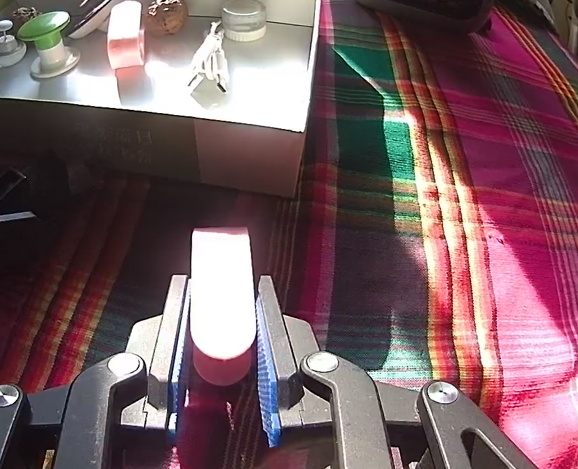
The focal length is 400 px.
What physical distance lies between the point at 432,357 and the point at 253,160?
0.310ft

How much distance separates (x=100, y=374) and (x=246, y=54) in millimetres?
189

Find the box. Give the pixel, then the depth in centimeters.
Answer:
(252,157), 13.8 centimeters

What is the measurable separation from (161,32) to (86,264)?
0.500ft

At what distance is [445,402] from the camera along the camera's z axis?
7.3cm

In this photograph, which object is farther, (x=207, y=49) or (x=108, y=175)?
(x=207, y=49)

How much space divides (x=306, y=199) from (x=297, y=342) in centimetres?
7.5

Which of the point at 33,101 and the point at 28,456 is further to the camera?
the point at 33,101

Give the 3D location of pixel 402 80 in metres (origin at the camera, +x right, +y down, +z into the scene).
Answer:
(0.069, -0.087, 0.211)

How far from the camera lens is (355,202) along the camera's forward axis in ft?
0.520

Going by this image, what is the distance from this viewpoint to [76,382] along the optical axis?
6.9cm

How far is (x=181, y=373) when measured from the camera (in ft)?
0.275

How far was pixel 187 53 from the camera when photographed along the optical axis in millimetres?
205

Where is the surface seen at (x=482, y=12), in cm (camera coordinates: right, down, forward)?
(14.9, -15.1, 22.8)

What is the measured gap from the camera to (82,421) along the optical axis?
6.0 cm

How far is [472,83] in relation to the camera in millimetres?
221

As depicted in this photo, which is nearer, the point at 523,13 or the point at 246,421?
the point at 246,421

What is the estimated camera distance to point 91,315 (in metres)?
0.121
